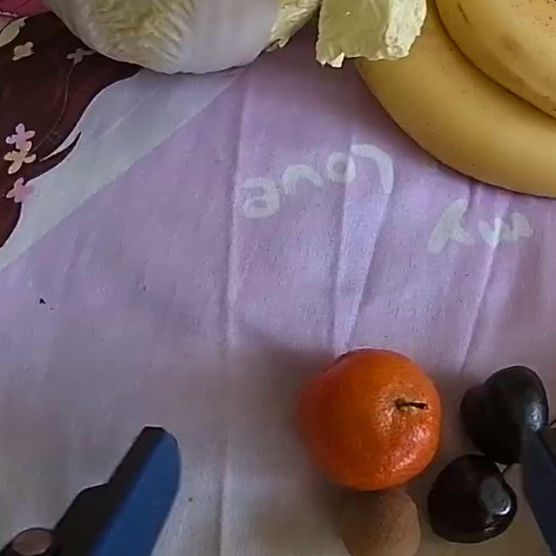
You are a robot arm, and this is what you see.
If you set the tangerine next to the small brown round fruit at column 381, row 526 on a table, which would be smaller? Answer: The small brown round fruit.
Ignoring left and right, is the small brown round fruit at column 381, row 526 up or down from the tangerine in the picture? Answer: Down.
Does the tangerine need moving right or left to be centred horizontally in the frame? Answer: Left.
which way would the small brown round fruit at column 381, row 526 have to go, left or right, to be in the middle of the frame horizontally? Answer: Left.
